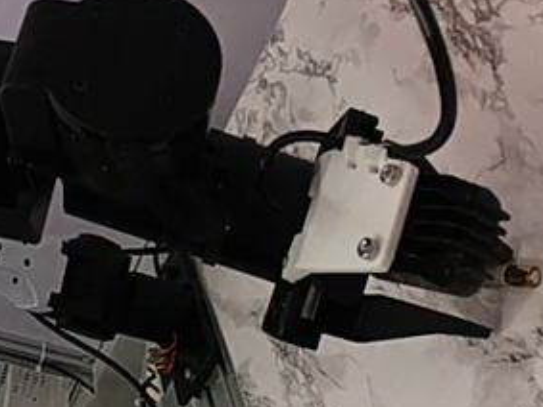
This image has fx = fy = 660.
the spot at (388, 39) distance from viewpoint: 475 millimeters
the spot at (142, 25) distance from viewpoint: 205 millimeters
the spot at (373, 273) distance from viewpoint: 212 millimeters
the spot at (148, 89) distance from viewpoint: 198 millimeters
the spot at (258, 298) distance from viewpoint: 525 millimeters
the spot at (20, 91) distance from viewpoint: 195 millimeters
